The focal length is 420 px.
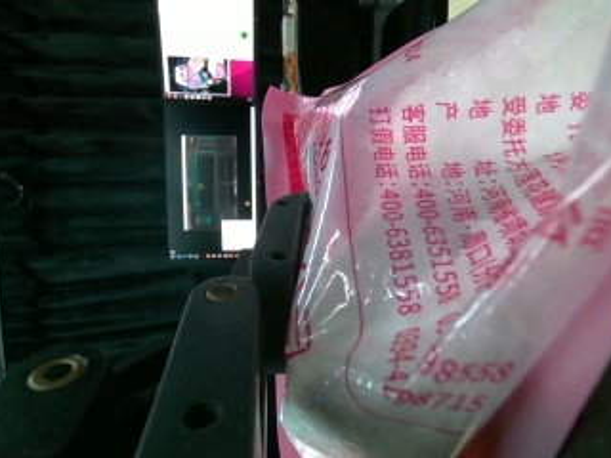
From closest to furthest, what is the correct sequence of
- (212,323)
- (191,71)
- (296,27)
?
(212,323), (296,27), (191,71)

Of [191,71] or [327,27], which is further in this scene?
[191,71]

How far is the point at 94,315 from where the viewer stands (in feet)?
6.91

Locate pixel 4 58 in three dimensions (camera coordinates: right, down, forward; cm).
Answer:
(-138.0, -78.8, 200.5)

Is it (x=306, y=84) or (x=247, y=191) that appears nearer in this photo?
(x=306, y=84)

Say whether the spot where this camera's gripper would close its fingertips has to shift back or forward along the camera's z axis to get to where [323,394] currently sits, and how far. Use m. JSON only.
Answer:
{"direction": "back", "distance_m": 0.032}

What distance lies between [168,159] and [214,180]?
22.6 cm

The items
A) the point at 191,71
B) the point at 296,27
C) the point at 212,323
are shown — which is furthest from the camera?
the point at 191,71

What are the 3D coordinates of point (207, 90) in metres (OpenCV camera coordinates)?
(-0.426, -0.605, 1.843)

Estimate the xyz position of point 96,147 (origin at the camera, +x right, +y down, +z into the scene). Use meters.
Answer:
(-0.985, -0.385, 2.031)

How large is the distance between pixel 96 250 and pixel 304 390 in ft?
7.35

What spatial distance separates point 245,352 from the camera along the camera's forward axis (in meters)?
0.06

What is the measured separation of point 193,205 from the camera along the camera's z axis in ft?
6.22

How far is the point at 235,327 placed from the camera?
0.231ft

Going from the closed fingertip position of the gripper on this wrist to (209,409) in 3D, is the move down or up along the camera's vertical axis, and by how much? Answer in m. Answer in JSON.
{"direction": "down", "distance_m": 0.028}

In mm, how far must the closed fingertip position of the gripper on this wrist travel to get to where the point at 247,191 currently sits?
1802

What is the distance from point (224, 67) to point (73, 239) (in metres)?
1.10

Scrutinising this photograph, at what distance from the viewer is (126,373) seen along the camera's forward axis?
0.07 meters

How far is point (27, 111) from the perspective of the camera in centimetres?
202.4

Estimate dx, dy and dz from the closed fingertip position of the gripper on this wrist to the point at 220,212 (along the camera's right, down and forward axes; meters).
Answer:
(-0.388, -0.068, 1.778)

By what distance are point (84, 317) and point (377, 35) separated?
6.113 feet

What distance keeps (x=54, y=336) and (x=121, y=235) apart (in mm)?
606

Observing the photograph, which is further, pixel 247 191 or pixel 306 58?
pixel 247 191

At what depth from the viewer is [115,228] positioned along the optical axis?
2.06 metres

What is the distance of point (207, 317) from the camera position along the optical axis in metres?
0.07

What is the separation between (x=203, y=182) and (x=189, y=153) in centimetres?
13.9

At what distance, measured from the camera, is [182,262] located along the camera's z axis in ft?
6.33
